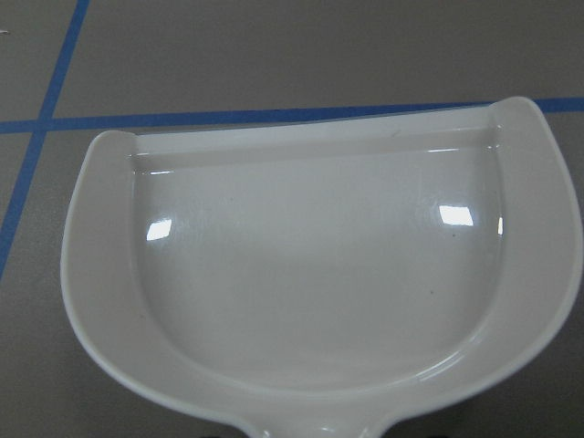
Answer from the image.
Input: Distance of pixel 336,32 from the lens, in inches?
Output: 11.4
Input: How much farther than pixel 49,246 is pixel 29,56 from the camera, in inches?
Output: 2.7
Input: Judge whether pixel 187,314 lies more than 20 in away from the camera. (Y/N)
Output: N
